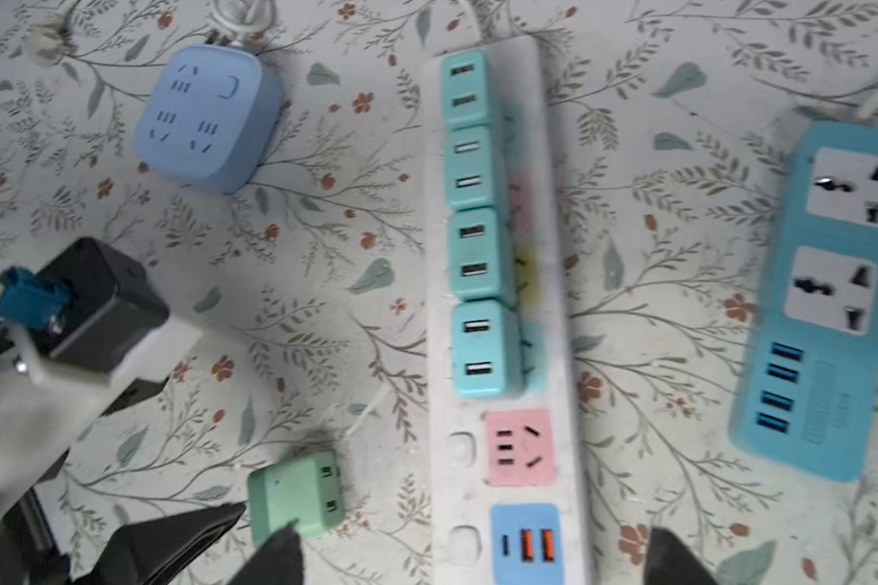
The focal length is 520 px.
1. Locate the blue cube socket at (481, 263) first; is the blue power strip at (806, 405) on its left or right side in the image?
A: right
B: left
A: right
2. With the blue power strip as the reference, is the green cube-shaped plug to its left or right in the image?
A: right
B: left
B: left
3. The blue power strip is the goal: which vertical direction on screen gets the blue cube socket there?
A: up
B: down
B: down
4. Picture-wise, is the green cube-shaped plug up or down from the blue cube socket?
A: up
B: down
B: down
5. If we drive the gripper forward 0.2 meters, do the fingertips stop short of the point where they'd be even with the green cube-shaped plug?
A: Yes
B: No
B: No
